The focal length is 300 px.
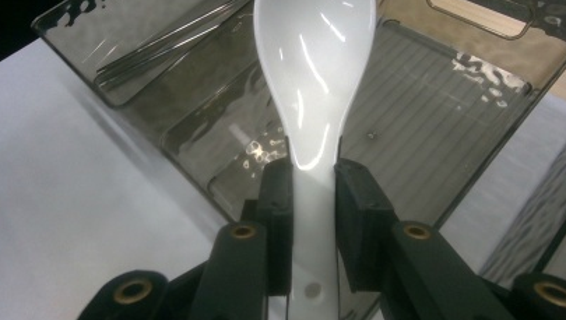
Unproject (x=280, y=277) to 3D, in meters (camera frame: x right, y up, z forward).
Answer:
(-0.001, -0.029, 0.074)

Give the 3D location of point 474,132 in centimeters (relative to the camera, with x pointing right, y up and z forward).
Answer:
(15.8, 2.3, 24.8)

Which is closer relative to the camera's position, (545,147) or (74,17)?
(545,147)

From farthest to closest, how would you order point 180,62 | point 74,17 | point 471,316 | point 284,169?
point 74,17 → point 180,62 → point 284,169 → point 471,316

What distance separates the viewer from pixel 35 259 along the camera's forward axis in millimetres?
248

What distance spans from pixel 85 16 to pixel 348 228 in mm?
324

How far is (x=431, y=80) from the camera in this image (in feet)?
0.909

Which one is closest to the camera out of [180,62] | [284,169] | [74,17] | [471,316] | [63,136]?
[471,316]

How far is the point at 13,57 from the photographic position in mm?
372

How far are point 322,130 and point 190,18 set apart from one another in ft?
1.093

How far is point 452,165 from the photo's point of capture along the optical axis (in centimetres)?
23.7

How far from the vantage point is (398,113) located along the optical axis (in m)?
0.265

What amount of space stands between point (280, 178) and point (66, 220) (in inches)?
10.09

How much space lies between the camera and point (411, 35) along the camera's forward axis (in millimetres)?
303

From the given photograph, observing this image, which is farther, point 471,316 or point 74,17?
point 74,17

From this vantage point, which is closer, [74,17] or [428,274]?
[428,274]

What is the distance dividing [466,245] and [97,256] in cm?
27.9

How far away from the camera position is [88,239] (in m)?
0.249

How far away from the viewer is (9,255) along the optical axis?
253 millimetres

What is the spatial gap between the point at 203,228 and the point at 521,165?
9.97 inches

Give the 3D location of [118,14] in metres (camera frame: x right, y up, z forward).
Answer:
(-0.166, 0.146, 0.306)

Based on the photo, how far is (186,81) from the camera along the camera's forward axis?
0.235 meters

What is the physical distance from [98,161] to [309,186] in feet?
0.860
